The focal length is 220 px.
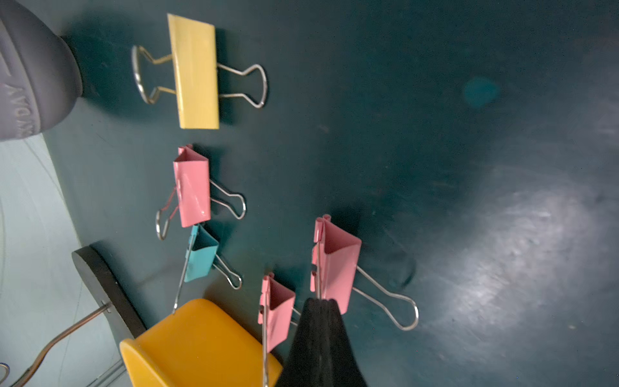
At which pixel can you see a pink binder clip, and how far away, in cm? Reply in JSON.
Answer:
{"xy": [335, 264], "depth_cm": 10.5}

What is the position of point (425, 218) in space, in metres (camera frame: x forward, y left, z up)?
(0.099, -0.050, -0.012)

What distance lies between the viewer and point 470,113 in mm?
79

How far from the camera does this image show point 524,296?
0.089 metres

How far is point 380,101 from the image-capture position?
0.304ft

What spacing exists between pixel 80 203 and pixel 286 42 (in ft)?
1.462

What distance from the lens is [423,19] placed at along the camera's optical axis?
0.078 meters

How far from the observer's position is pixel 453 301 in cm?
10.4

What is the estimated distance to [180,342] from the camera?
17.3 cm

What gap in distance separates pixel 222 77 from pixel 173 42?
27mm

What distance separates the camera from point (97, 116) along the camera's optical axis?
0.733ft

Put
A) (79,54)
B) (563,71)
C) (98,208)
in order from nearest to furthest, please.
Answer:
(563,71) → (79,54) → (98,208)

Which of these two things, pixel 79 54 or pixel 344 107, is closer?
pixel 344 107

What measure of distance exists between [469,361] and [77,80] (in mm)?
367

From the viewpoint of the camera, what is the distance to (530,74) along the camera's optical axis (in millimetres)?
69

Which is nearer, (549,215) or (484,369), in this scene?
(549,215)

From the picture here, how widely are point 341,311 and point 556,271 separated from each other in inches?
3.59

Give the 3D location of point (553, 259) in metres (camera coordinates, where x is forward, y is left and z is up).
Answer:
(0.081, -0.089, -0.025)
